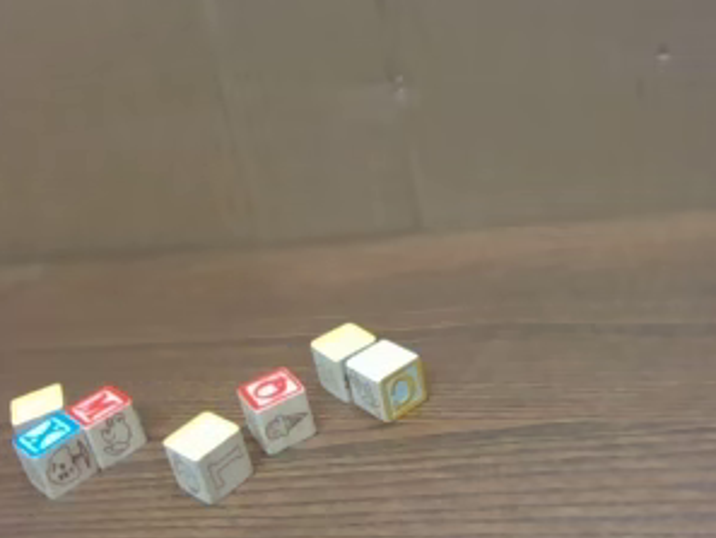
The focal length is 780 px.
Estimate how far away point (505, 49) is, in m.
0.571
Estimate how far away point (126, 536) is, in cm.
38.8
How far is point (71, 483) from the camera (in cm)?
43.1
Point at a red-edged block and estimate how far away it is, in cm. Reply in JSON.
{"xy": [104, 411], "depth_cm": 44.1}
